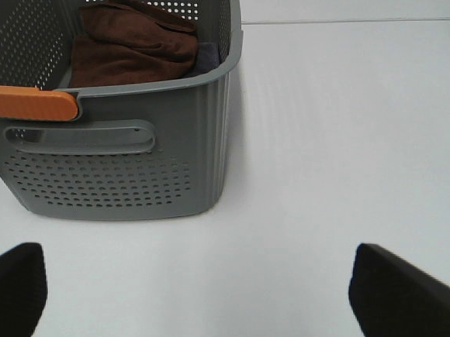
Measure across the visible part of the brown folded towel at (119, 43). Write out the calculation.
Actual size ≈ 17.4 cm
Edge pixels: (74, 43), (199, 43)
Apparent size = 199 - 74 = 125 px
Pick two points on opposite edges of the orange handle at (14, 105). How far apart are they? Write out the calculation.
Actual size ≈ 2.2 cm
Edge pixels: (14, 118), (16, 87)
Apparent size = sqrt((16 - 14)^2 + (118 - 87)^2) = 31 px
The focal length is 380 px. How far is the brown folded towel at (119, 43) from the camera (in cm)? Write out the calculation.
Distance = focal length * actual size / apparent size = 380 * 17.4 / 125 = 52.9 cm
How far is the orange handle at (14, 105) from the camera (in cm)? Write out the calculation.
Distance = focal length * actual size / apparent size = 380 * 2.2 / 31 = 27.0 cm
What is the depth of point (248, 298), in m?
0.342
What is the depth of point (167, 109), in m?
0.263
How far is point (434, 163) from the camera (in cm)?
42.7
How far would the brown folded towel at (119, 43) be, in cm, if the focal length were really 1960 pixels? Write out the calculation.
Distance = focal length * actual size / apparent size = 1960 * 17.4 / 125 = 272.8 cm
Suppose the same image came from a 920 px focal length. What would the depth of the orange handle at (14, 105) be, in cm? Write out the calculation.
Distance = focal length * actual size / apparent size = 920 * 2.2 / 31 = 65.3 cm
